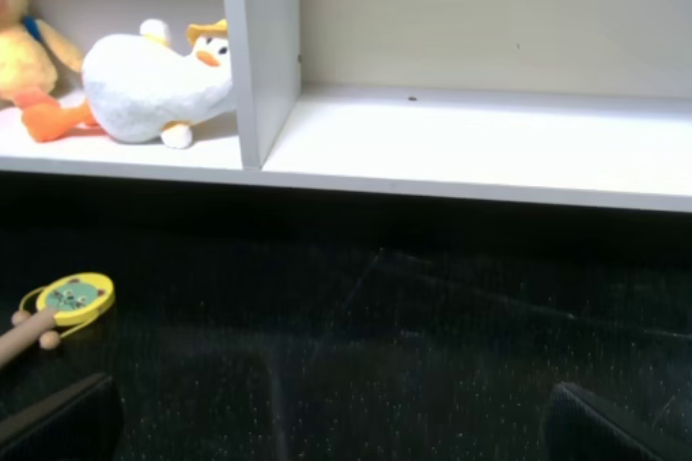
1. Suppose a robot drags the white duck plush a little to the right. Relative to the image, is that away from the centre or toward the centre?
toward the centre
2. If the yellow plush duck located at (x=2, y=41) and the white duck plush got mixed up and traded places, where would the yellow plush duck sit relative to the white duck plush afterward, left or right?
right
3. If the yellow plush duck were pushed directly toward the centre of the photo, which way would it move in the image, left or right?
right
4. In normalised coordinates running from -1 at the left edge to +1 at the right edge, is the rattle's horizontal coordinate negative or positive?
negative
